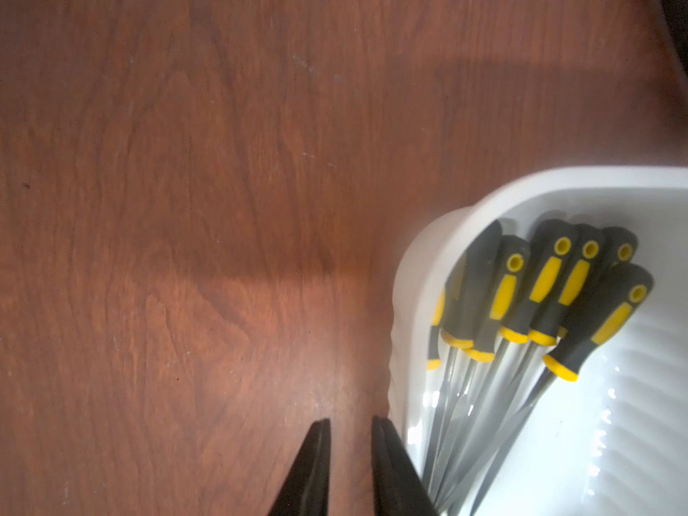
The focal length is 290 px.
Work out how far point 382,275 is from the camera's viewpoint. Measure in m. 0.151
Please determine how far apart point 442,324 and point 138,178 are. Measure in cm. 15.7
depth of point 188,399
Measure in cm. 15.3
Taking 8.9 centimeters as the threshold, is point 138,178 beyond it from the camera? yes
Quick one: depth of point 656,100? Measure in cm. 14.7
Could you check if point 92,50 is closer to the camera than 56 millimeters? no
